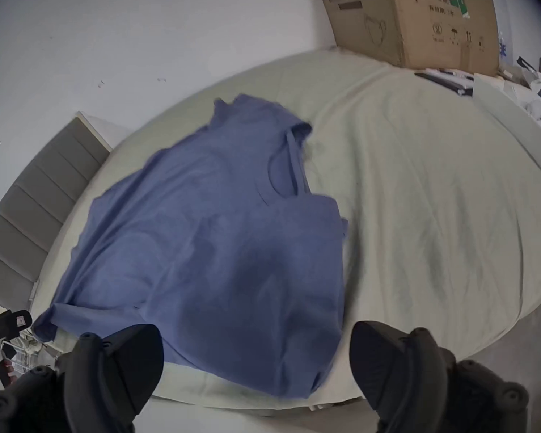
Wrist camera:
Looking through the camera, the surface at (252, 200) is about 254 mm away.
Between the surface at (366, 268) and the surface at (104, 153), the one that lies farther from the camera is the surface at (104, 153).
The camera is separated from the surface at (396, 92) by 334 mm.
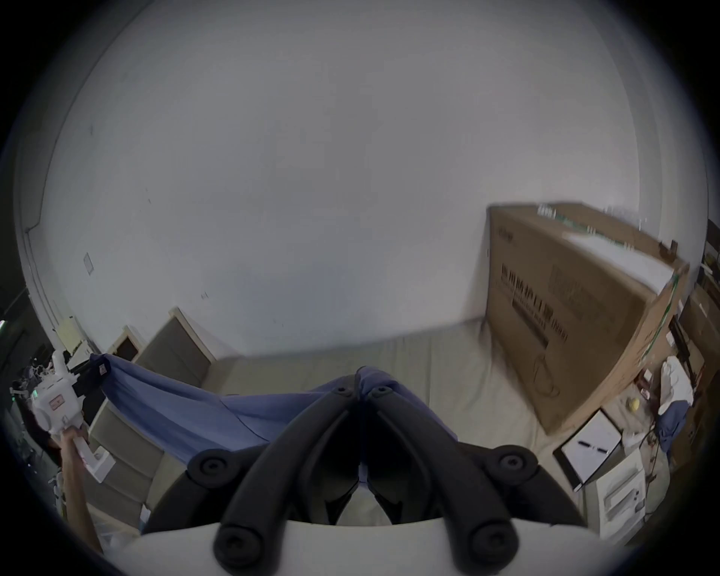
Looking through the camera, the surface at (365, 312) is about 863 mm away.
Between the surface at (472, 398) and the surface at (482, 235), the one that lies farther from the camera is the surface at (482, 235).
The camera is separated from the surface at (351, 123) by 520 mm.
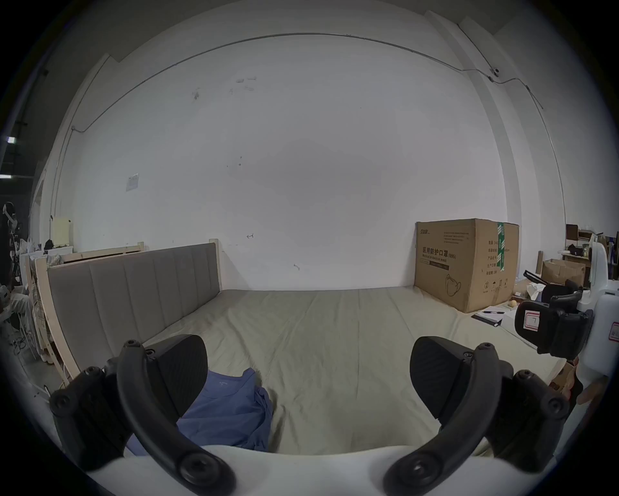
Looking through the camera, the surface at (422, 241) is about 1202 mm away.
Between the surface at (158, 239) and the surface at (225, 380), the one that lies farther from the camera is the surface at (158, 239).
The camera is separated from the surface at (357, 282) by 1302 mm.
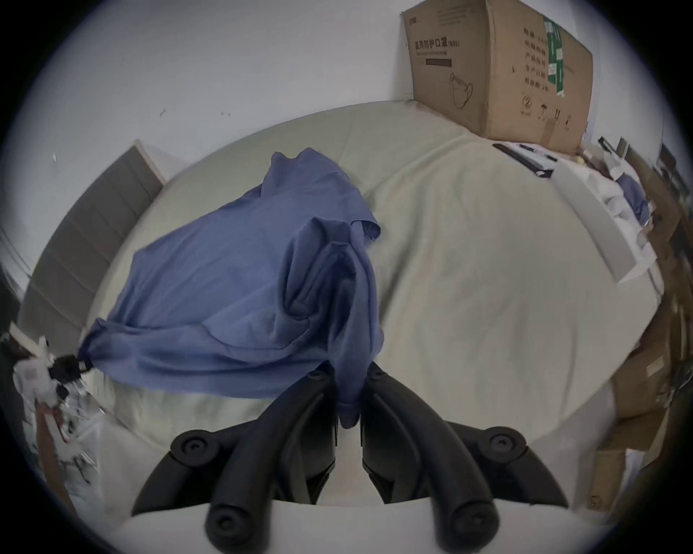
Looking through the camera, the surface at (226, 121) is about 724 mm away.
Between the surface at (501, 257) and the surface at (459, 383), the one that lies farther from the camera is the surface at (501, 257).
The camera is separated from the surface at (352, 403) by 83 mm.
